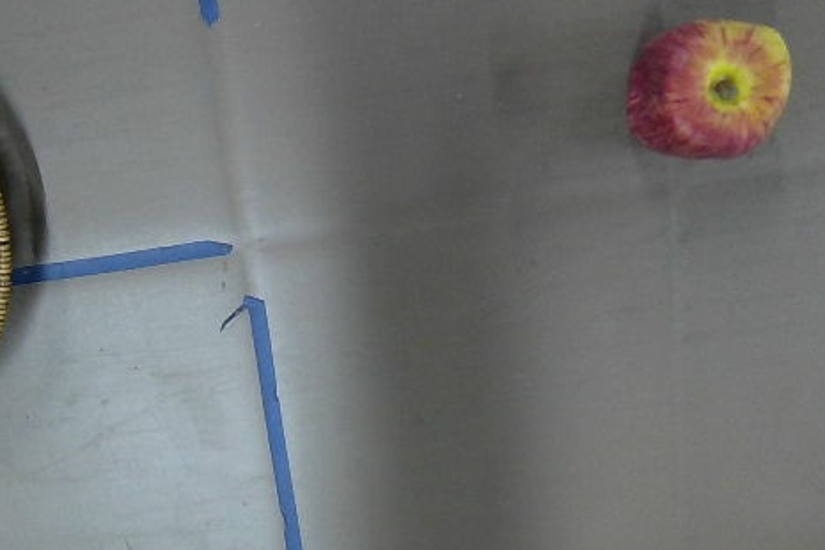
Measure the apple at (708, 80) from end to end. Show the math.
Actual size ≈ 6.3 cm
Edges: (708, 20), (708, 157)
Size in pixels = 157 − 20 = 137 px
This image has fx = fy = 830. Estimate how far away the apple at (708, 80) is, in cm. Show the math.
Distance from the camera = focal length × actual size / size in pixels = 830 × 6.3 / 137 = 38.2 cm
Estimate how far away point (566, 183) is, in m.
0.458
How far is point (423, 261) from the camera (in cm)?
47.2
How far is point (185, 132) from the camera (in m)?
0.459
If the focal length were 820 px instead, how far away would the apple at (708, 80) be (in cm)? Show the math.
Distance from the camera = focal length × actual size / size in pixels = 820 × 6.3 / 137 = 37.7 cm
